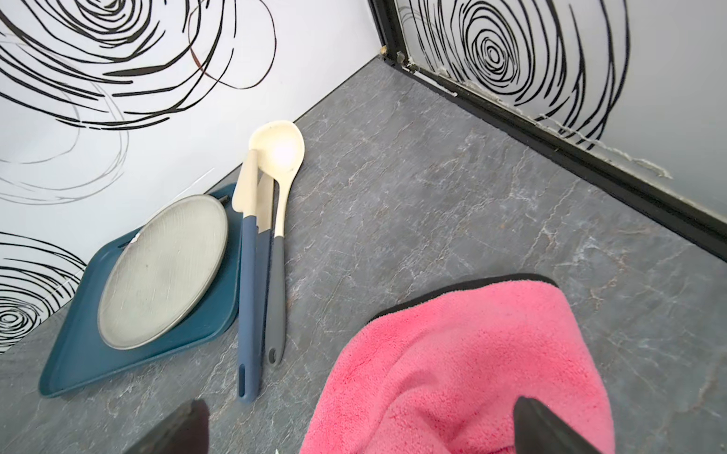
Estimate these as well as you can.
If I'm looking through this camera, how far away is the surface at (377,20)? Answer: about 50.8 centimeters
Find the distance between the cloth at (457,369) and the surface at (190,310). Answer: about 29.7 centimeters
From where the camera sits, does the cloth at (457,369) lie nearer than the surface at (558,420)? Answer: no
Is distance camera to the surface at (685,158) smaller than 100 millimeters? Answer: no
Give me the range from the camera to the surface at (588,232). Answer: about 24.9 centimeters
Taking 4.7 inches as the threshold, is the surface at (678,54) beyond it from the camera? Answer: yes
